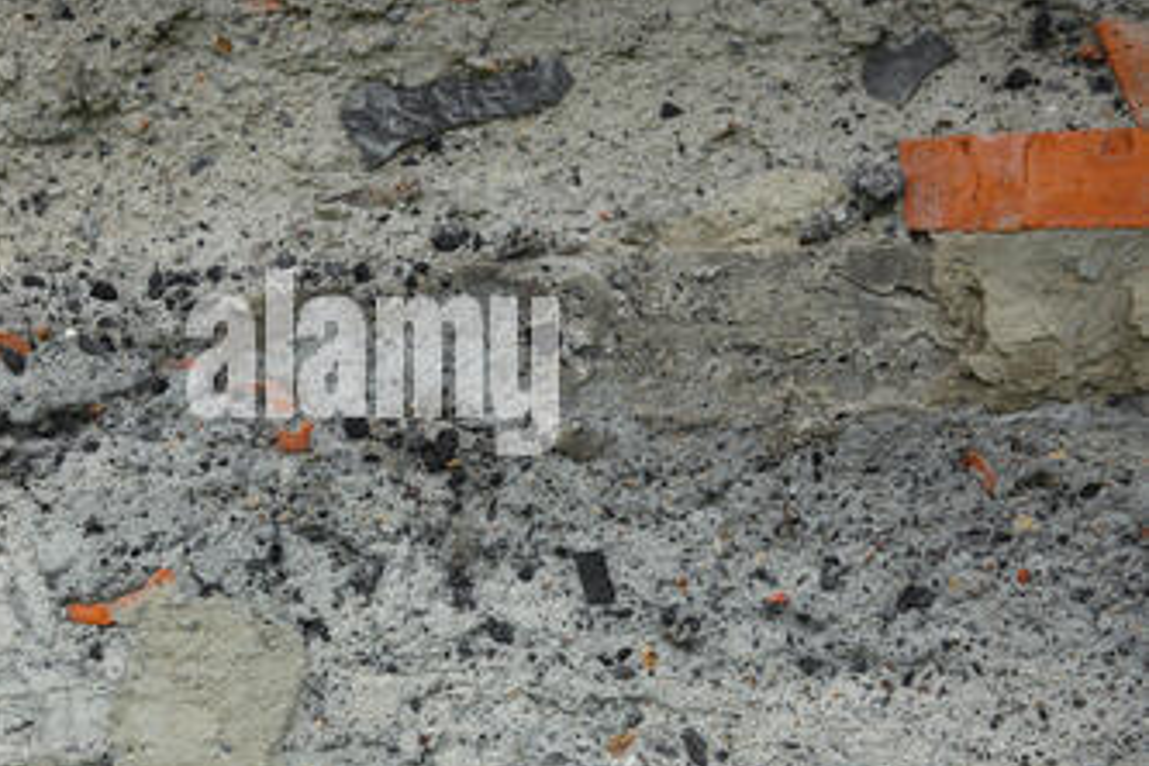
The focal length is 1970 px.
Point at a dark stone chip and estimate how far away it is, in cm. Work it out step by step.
Position in the image: (446, 105)
Edges: (346, 129), (571, 77)
Span in pixels = sqrt((571 - 346)^2 + (129 - 77)^2) = 231 px
Real span ≈ 15.0 cm
Distance from the camera = focal length * real span / span in pixels = 1970 * 15.0 / 231 = 127.9 cm
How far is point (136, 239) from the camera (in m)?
1.29
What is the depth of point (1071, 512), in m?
1.27
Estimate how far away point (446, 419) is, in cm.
127.7
